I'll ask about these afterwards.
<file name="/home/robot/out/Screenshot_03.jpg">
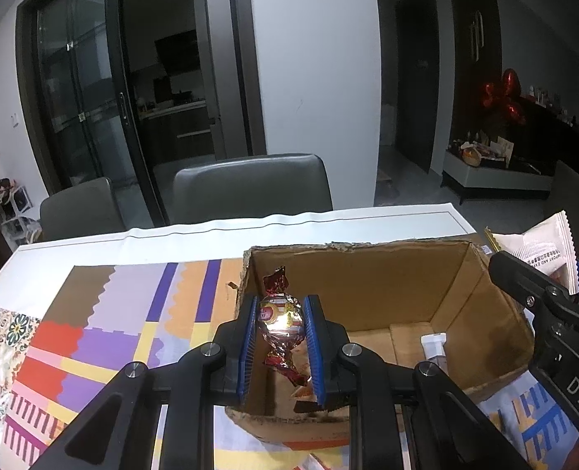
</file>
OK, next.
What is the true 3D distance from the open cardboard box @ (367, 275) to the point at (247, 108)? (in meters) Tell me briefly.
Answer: Approximately 1.097 metres.
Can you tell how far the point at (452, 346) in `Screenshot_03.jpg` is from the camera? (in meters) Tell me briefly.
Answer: The point at (452, 346) in `Screenshot_03.jpg` sits about 0.240 metres away.
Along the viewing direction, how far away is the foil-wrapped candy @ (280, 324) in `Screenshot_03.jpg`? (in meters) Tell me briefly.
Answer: Roughly 0.107 metres.
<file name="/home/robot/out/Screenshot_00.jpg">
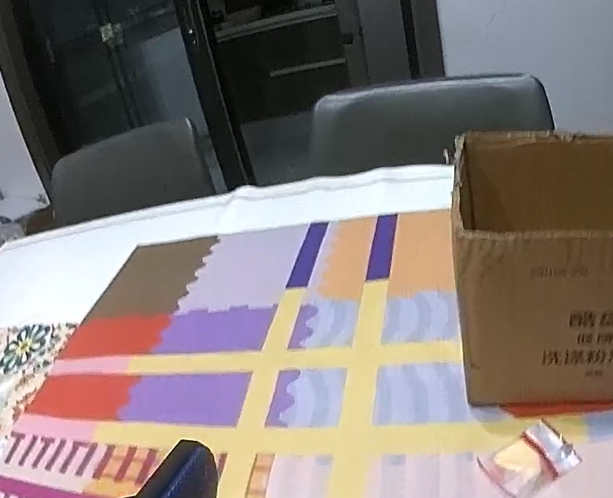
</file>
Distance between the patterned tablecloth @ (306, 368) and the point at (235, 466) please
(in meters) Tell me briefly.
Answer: That's roughly 0.108 metres.
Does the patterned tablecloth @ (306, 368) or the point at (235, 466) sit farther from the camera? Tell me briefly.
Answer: The patterned tablecloth @ (306, 368) sits farther back.
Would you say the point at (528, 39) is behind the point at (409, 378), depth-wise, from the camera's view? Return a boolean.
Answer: true
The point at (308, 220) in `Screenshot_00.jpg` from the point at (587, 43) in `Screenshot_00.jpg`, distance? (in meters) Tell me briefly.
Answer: Around 1.080 metres, point to point.
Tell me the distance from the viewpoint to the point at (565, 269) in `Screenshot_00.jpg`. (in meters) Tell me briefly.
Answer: The camera is 0.247 metres from the point at (565, 269) in `Screenshot_00.jpg`.
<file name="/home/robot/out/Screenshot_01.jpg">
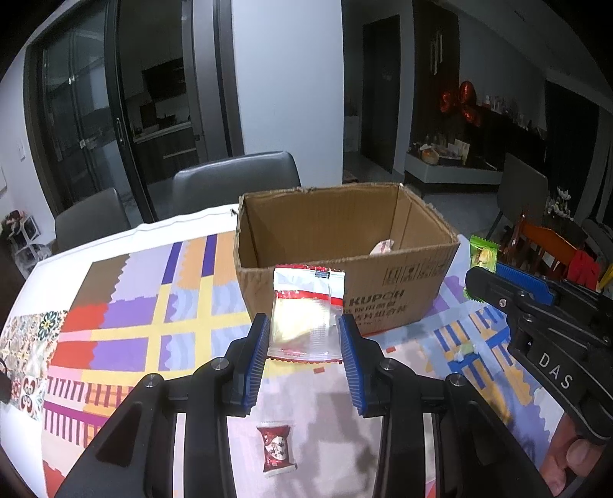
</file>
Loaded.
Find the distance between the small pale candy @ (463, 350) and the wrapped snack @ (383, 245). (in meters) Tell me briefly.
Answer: I'd say 0.210 metres.
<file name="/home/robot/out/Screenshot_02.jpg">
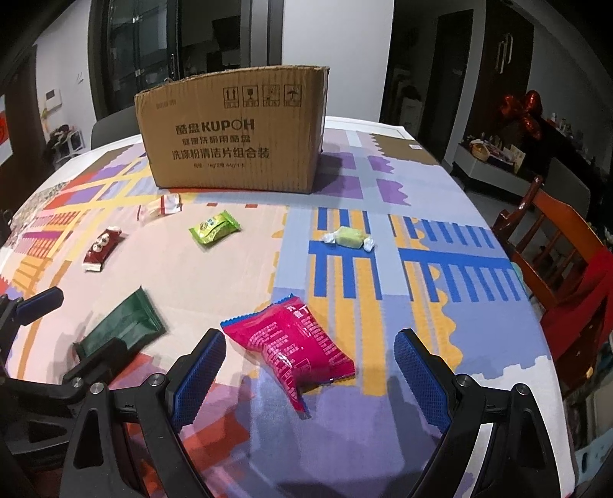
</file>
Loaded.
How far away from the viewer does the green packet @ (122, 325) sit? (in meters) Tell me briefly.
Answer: 0.141 metres from the camera.
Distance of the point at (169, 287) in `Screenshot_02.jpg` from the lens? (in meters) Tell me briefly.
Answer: Looks like 0.180 metres.
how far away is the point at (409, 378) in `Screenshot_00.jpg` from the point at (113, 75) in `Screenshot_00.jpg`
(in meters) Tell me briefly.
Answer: Just about 1.693 metres.
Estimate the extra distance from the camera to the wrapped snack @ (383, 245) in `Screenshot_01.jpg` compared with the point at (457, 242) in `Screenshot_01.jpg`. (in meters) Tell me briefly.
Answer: Just about 0.157 metres.
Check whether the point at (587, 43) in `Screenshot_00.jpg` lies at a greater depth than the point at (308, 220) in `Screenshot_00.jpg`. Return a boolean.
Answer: true
